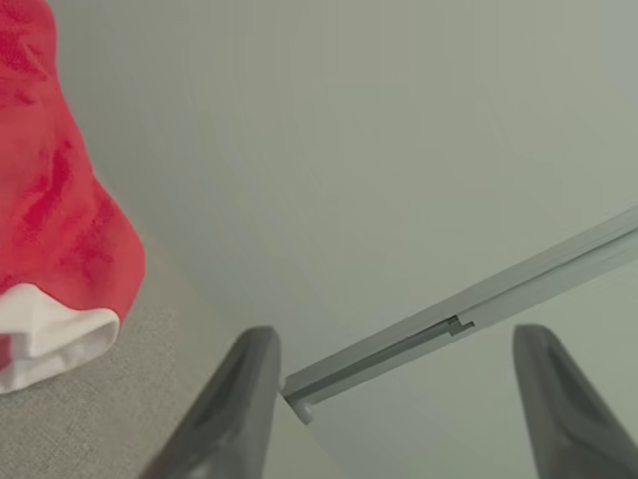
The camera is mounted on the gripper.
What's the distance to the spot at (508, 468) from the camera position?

about 86 centimetres

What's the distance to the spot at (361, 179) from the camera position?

about 68 centimetres

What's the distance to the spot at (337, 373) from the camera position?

about 81 centimetres

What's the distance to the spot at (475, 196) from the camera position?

about 68 centimetres

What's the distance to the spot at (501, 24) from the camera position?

about 60 centimetres

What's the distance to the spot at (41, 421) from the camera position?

about 25 centimetres

